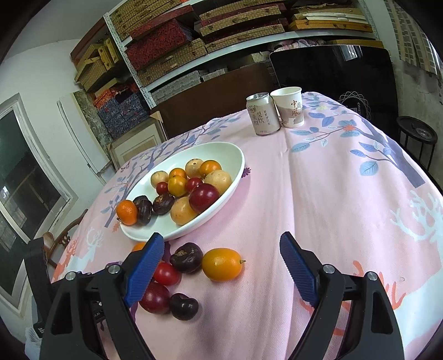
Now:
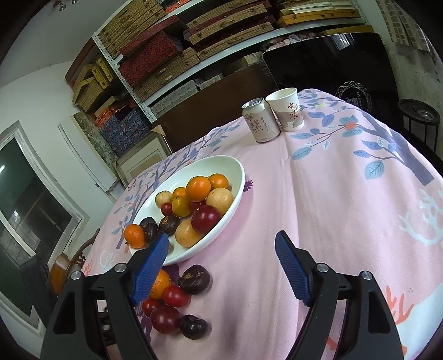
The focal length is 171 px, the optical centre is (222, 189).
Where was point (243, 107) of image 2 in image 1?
[247, 99]
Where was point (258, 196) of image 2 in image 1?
[255, 182]
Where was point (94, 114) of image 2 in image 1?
[94, 94]
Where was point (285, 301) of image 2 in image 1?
[281, 282]
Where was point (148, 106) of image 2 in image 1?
[149, 91]
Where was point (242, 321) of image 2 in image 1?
[236, 301]
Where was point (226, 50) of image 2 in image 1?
[234, 46]
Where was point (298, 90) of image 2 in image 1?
[302, 91]
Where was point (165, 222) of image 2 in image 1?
[159, 200]
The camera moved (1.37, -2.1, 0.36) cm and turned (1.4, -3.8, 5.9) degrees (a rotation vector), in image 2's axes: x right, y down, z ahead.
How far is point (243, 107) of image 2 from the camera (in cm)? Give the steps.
Match in image 1: (247, 99)
Lens distortion: too large to triangulate
Depth by eye ~ 34.2 cm
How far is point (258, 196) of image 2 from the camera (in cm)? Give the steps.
Match in image 1: (255, 182)
Lens distortion: small
With the camera's turn undone = (255, 182) rotated by (-1.4, 3.8, -5.9) degrees = (266, 182)
Disparity in y = 182 - 196 = -14 px
Pixels from centre = 182 - 189 = -7 px
Depth = (focal length * move down - pixels from centre * move ahead) / disparity = (171 * (-2.1) - (-7) * 0.36) / (-14) = (-359.1 - (-2.52)) / (-14) = -356.58 / (-14) = 25.5 cm
